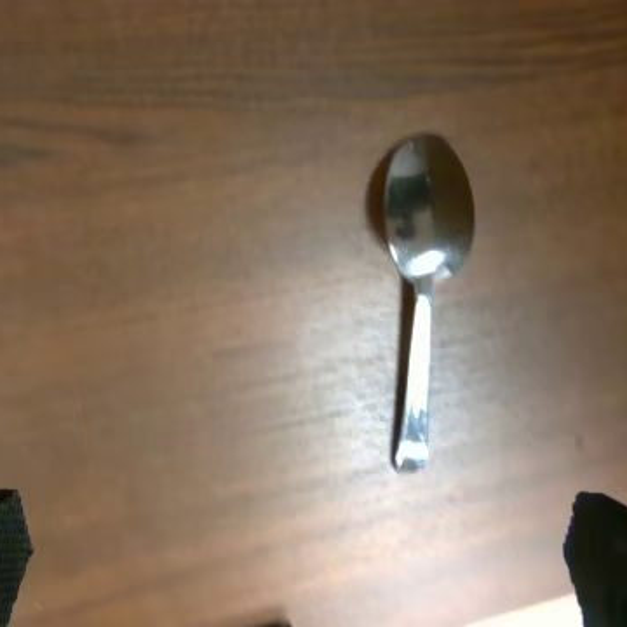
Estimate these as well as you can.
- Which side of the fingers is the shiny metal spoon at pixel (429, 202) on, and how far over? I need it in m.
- 0.060 m to the right
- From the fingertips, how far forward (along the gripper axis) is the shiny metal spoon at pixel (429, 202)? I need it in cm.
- 17.7 cm
